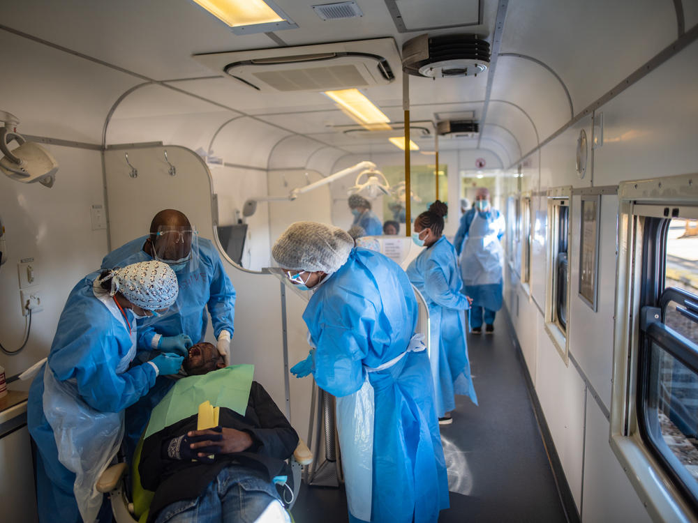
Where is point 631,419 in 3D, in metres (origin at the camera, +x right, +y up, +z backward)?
(1.15, -0.64, -1.91)

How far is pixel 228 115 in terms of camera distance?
192 inches

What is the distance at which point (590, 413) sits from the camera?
239 centimetres

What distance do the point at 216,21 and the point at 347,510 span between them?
9.40 ft

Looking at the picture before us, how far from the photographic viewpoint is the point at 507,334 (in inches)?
269

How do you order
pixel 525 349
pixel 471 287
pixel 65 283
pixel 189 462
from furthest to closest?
pixel 471 287
pixel 525 349
pixel 65 283
pixel 189 462

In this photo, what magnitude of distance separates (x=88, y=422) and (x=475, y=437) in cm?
293

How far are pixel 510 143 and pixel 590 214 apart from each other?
4.48 m

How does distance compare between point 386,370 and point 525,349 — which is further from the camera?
point 525,349

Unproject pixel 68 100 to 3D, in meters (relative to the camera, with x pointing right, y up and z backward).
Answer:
(-1.80, 1.03, -3.02)

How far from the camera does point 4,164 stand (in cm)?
231

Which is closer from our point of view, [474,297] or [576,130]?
[576,130]

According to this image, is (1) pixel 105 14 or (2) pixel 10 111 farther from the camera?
(2) pixel 10 111

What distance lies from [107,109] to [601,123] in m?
3.17

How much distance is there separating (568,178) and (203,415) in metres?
2.57

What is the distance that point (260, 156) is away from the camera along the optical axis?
699 cm

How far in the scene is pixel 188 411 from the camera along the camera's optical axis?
2.27 metres

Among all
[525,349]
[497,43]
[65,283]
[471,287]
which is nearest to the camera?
[497,43]

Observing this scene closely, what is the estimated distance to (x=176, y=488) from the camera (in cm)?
188

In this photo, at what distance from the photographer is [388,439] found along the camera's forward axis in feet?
7.64

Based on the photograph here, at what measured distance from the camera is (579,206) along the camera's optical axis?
2729 mm

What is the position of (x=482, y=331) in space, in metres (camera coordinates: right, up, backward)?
(1.95, -1.02, -6.87)

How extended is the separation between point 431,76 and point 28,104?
96.5 inches
